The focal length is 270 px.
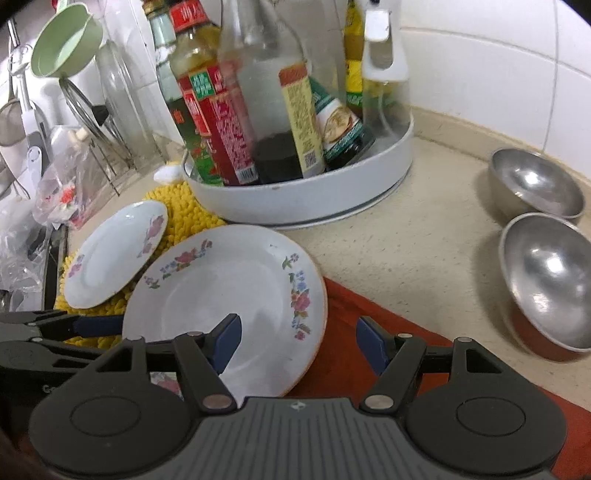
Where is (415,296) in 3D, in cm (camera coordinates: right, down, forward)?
(9.1, 3.2, 19.4)

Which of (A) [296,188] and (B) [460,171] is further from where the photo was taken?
(B) [460,171]

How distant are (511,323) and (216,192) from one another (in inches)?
10.90

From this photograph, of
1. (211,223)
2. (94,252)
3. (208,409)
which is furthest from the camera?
(94,252)

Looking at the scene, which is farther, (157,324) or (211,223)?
(211,223)

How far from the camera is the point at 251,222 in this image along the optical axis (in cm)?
26.5

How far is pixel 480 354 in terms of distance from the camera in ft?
0.233

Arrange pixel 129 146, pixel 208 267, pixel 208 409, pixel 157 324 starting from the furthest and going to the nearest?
pixel 129 146
pixel 208 267
pixel 157 324
pixel 208 409

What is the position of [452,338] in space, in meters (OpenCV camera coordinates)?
(0.110, 0.058, 0.164)

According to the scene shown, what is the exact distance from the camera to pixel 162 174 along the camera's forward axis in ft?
1.147

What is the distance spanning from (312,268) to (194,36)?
0.222 meters

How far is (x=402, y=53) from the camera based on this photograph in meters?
0.208

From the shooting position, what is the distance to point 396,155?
244 millimetres

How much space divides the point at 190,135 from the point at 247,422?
319mm

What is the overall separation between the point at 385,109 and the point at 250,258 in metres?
0.230

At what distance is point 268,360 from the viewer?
0.563 ft

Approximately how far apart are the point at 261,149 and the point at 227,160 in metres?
0.044

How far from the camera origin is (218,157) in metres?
0.251

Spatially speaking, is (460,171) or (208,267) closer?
(208,267)

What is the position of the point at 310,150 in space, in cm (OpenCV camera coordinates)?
(1.2, -8.5, 21.4)

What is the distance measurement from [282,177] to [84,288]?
0.868 ft

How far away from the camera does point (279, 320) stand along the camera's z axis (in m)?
0.192

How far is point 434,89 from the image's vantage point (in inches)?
11.89
